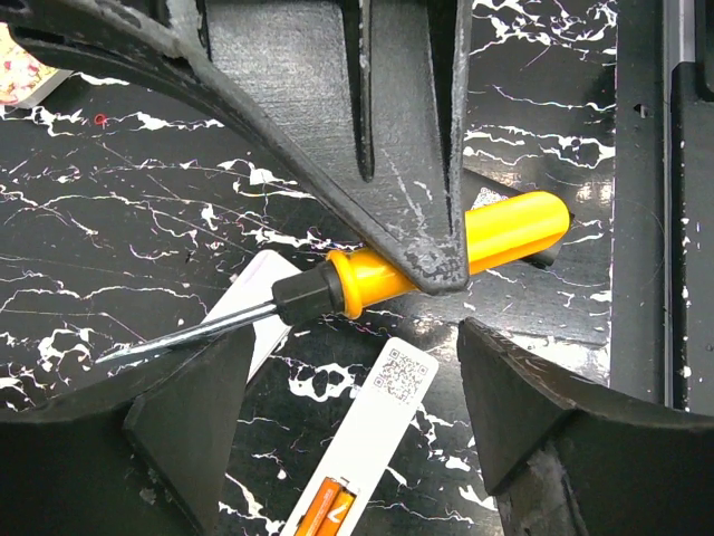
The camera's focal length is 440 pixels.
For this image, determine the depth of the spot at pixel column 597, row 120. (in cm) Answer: 31.3 centimetres
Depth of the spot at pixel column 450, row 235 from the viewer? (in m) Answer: 0.107 metres
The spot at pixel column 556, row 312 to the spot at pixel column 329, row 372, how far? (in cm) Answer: 15.4 centimetres
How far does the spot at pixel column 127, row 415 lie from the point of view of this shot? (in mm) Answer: 70 millimetres
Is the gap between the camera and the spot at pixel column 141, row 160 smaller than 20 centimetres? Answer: no
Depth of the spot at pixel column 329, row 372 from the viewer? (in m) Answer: 0.290 metres
